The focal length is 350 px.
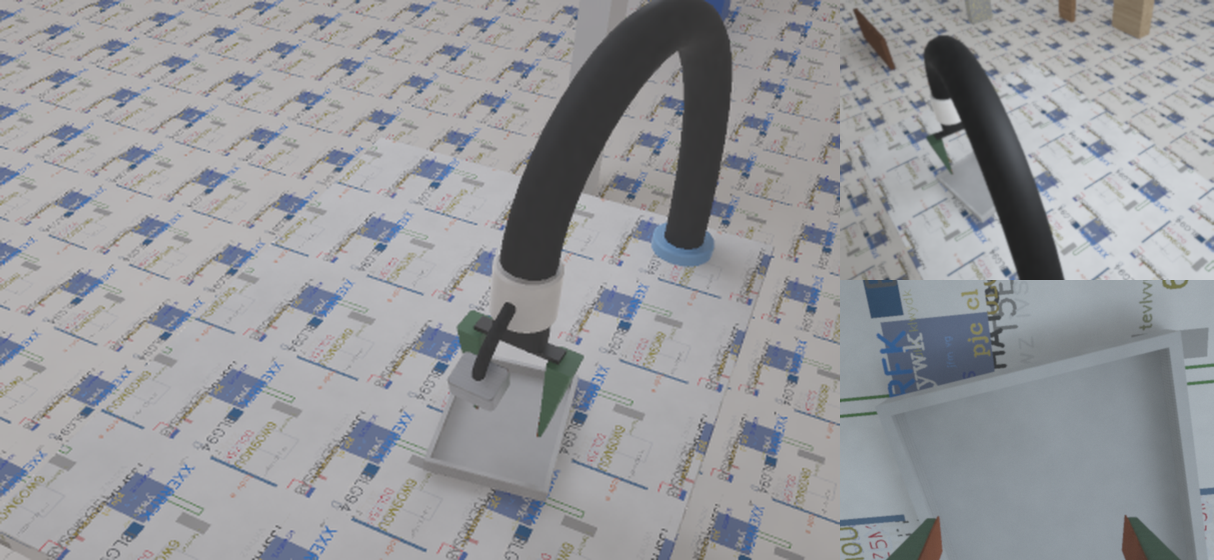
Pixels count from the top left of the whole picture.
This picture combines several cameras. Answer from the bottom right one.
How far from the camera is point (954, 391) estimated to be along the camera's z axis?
164 mm

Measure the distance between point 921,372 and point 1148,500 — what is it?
0.140 m

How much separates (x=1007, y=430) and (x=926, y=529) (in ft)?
0.223

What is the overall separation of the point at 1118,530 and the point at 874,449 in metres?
0.143

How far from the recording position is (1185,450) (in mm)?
172

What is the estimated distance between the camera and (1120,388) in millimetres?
178

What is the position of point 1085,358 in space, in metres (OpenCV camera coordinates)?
(0.026, -0.028, 0.159)

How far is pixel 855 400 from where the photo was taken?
0.603 ft

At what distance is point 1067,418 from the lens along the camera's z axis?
0.601 feet

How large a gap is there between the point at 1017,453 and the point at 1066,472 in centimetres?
2.9

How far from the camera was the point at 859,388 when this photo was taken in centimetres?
18.2

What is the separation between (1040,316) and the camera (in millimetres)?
171

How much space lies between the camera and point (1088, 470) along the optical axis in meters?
0.192

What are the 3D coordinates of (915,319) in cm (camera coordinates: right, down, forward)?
(-5.4, -4.9, 17.2)

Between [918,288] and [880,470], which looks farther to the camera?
[880,470]
